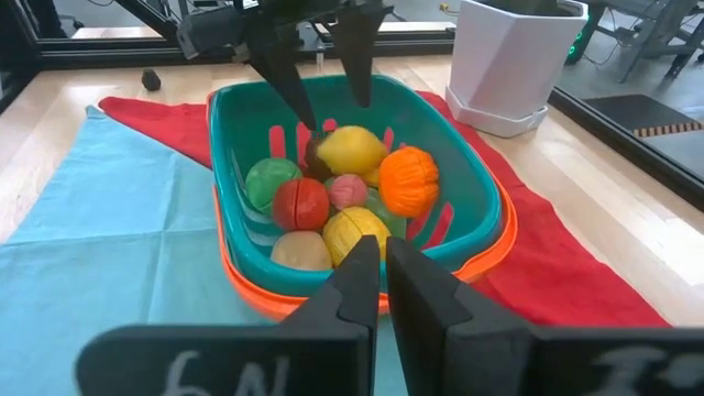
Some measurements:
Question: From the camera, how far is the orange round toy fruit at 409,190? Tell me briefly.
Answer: Roughly 0.259 m.

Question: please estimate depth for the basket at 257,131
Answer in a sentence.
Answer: It's about 0.329 m away.

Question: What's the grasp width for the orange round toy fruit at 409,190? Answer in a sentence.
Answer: My estimate is 0.042 m.

